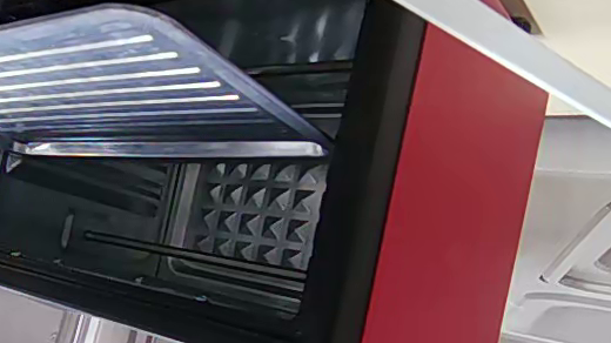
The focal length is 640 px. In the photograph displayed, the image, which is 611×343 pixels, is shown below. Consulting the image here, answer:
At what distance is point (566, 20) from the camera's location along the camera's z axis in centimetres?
35.2

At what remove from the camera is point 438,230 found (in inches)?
10.44

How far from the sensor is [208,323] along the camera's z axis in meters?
0.23

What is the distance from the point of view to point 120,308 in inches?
10.18

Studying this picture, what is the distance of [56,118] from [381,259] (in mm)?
172

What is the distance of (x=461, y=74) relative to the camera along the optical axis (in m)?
0.27

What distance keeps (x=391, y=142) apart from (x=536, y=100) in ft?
0.50

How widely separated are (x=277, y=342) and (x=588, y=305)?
0.32 m

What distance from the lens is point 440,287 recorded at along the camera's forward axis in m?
0.27

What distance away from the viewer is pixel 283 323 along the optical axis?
8.55 inches

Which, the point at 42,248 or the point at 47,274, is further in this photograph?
the point at 42,248

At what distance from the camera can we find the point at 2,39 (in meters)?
0.22

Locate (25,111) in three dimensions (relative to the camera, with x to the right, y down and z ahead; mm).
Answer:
(-135, -30, 299)

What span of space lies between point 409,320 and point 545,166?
0.938 feet

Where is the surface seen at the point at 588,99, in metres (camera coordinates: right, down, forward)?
(0.075, -0.018, 0.194)

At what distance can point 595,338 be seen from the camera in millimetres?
458

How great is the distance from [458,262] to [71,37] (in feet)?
0.59

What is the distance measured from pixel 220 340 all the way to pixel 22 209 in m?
0.21

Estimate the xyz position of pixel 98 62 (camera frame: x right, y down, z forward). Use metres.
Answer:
(-0.074, -0.039, 0.227)
